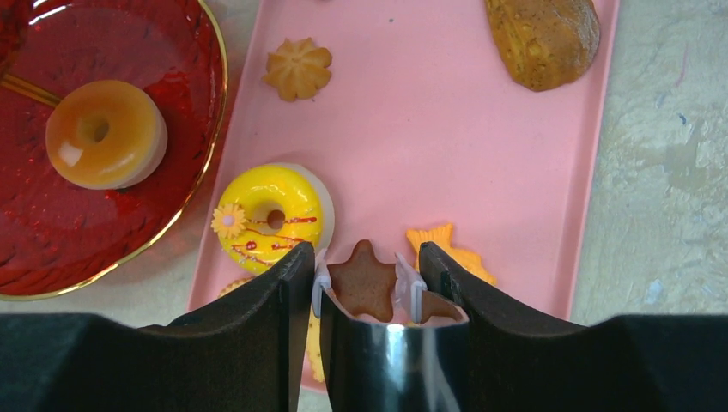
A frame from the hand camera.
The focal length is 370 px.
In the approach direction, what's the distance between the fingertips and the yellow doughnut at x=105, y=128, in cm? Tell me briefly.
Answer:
Approximately 9.6 centimeters.
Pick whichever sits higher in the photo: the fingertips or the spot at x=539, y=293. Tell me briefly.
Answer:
The fingertips are higher in the photo.
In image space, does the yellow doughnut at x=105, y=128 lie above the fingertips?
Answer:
Yes.
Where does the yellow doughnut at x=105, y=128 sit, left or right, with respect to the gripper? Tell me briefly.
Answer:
Left, as far as I can tell.
